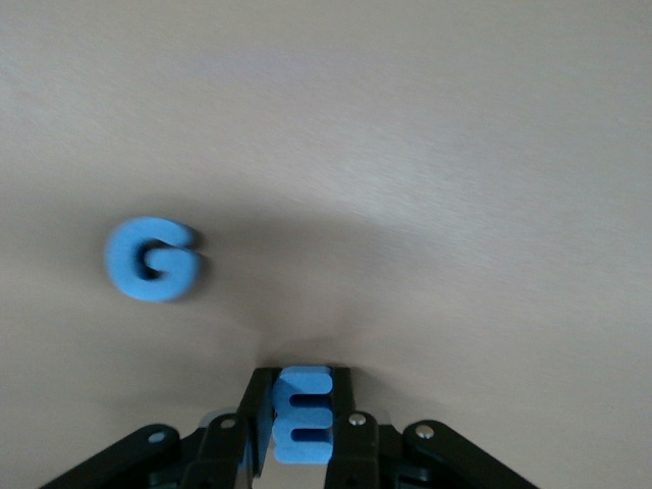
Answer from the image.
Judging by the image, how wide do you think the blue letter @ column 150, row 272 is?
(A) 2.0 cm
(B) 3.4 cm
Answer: B
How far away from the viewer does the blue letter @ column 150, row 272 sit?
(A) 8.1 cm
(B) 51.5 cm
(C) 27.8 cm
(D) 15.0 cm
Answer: D
